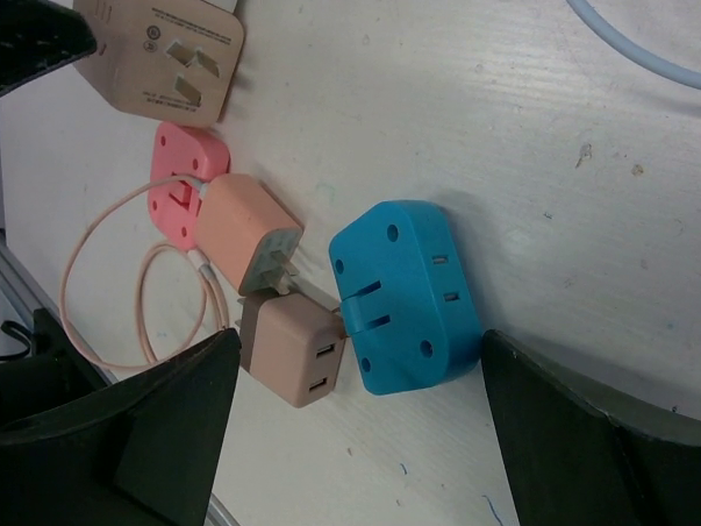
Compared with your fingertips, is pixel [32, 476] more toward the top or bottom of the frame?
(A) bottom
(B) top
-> A
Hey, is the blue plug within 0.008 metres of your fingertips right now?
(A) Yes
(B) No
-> B
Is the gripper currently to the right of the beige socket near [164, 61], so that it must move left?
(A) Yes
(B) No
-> A
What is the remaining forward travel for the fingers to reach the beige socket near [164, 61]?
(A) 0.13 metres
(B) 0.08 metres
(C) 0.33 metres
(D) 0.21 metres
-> A
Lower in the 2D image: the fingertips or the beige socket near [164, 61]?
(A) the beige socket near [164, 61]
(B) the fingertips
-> B
